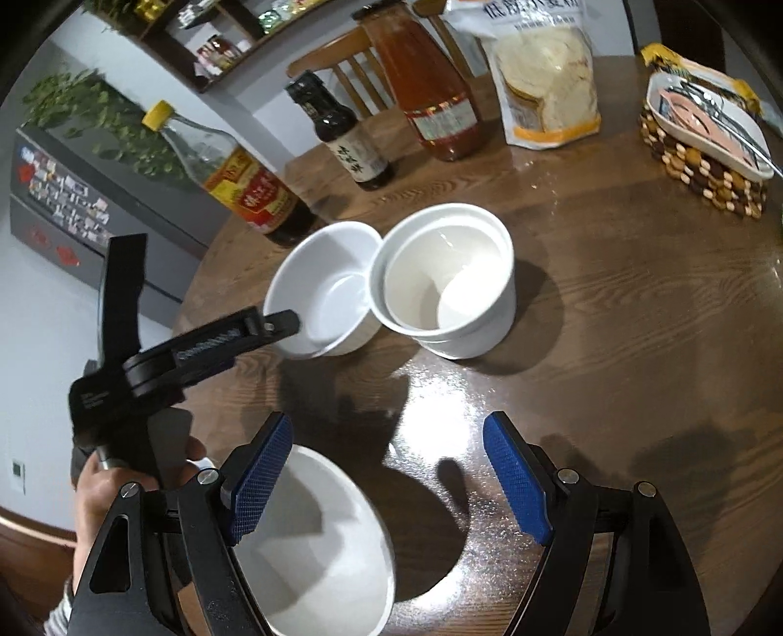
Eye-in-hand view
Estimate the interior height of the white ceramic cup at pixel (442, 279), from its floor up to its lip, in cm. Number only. 6
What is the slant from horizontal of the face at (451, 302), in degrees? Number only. 4
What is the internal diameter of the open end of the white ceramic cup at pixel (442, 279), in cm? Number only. 8
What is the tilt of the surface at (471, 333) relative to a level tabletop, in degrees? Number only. 83
